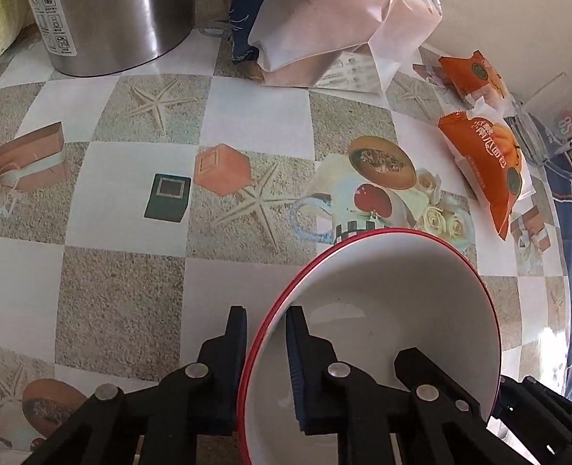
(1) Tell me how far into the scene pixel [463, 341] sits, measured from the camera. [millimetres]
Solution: It's roughly 113 millimetres from the lens.
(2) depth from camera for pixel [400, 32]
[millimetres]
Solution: That's 127 millimetres.
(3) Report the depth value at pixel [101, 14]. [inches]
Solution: Depth: 4.3 inches.
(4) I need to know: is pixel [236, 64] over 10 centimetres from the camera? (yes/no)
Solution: Yes.
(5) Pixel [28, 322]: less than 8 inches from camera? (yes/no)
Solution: Yes.
